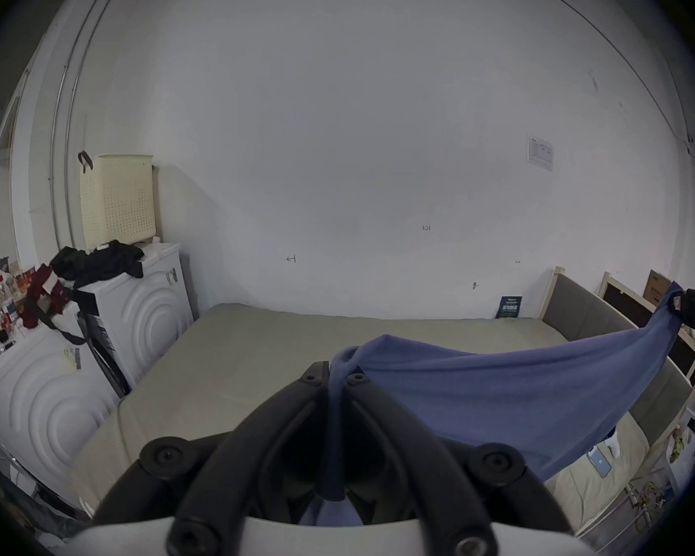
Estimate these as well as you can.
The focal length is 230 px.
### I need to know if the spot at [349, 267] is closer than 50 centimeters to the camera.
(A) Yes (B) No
B

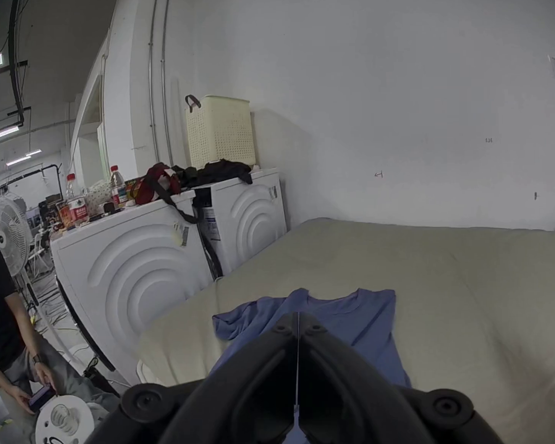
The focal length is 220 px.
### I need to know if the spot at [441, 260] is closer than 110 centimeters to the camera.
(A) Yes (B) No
A

